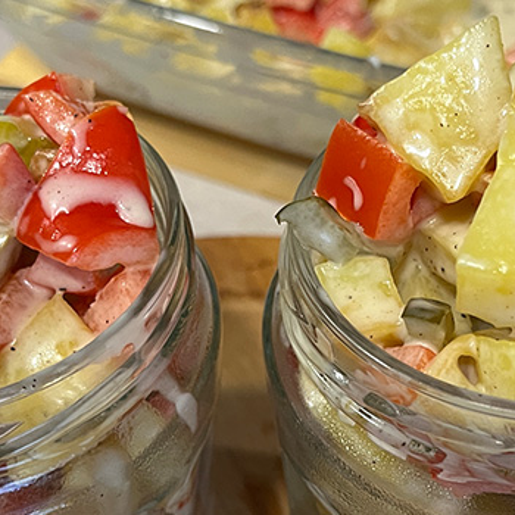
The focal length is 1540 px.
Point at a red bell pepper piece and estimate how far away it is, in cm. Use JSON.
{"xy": [94, 197], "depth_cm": 23.3}
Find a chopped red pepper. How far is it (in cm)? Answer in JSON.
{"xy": [368, 183], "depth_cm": 23.5}
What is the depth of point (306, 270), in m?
0.23
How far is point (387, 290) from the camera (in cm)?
23.1
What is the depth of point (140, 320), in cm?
22.5
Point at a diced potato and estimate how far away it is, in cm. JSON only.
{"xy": [448, 109], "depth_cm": 23.4}
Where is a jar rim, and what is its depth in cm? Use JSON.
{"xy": [6, 395], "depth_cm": 21.6}
